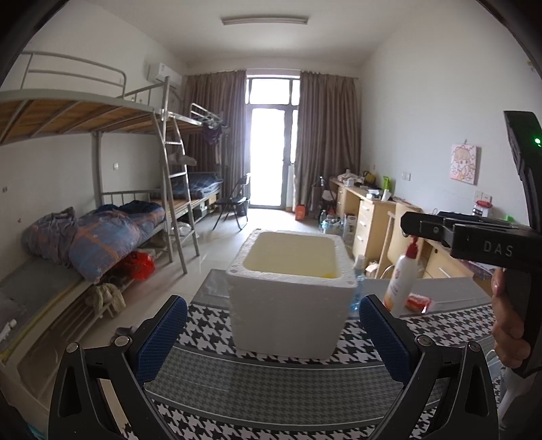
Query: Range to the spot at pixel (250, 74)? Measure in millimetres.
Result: Approximately 2974 millimetres.
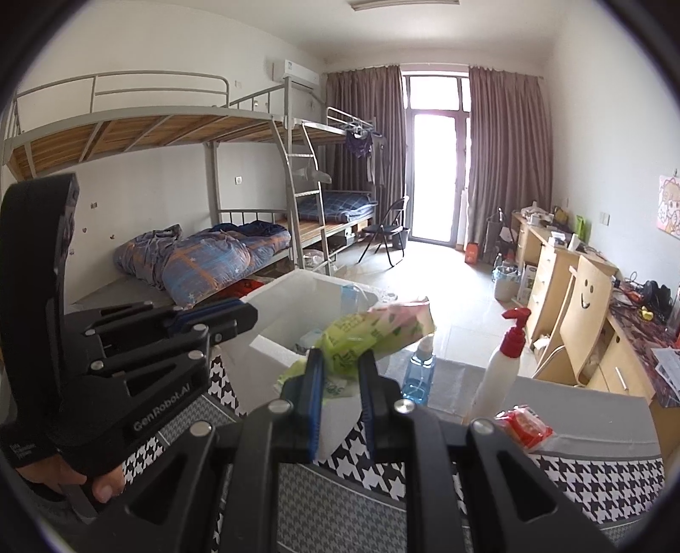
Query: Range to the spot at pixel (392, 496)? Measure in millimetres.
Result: Approximately 222 millimetres.
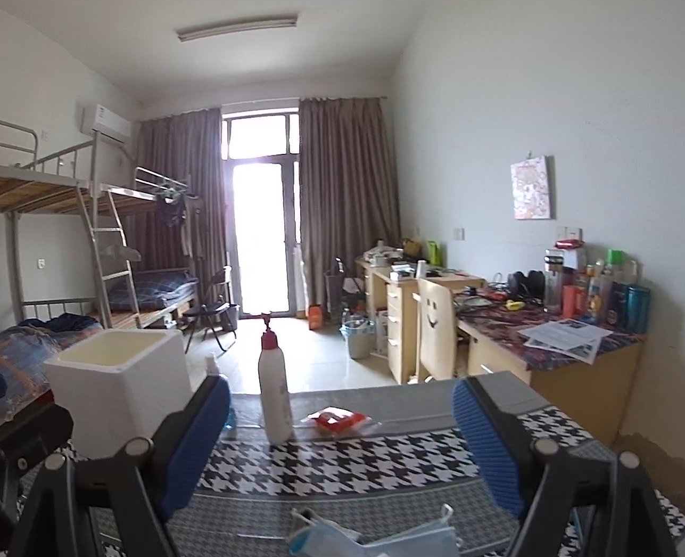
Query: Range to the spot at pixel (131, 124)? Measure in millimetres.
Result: Approximately 3144 millimetres.
